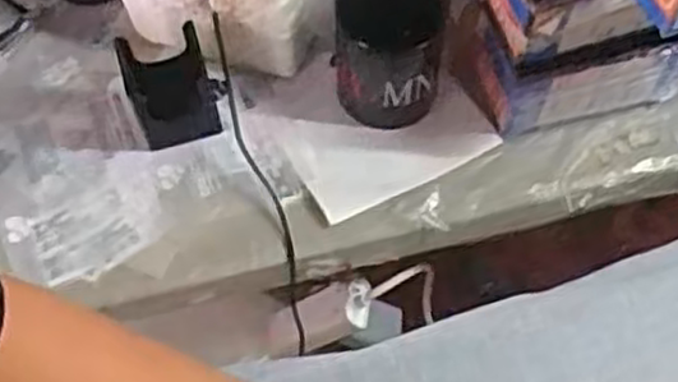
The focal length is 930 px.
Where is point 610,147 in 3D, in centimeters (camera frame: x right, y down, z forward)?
(21.3, -3.4, 71.4)

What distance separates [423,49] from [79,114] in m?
0.277

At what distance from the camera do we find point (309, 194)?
70.3 centimetres

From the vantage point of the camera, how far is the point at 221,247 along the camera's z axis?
0.675 m

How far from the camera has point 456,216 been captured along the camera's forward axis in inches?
27.47

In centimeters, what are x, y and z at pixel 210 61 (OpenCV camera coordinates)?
(-10.4, -10.5, 75.6)

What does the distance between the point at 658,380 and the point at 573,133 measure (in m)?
0.272

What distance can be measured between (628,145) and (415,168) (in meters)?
0.171

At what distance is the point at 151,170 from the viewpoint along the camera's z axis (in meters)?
0.712

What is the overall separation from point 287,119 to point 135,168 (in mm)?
121

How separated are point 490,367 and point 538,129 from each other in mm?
273

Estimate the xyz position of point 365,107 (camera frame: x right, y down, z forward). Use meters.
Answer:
(0.021, -0.063, 0.700)

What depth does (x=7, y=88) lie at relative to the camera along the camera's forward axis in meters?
0.755

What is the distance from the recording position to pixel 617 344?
1.630 ft

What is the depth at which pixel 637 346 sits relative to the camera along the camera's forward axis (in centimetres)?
49.7

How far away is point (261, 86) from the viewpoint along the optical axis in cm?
74.7

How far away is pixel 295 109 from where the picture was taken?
74.3 centimetres

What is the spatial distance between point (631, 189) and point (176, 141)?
1.163 feet
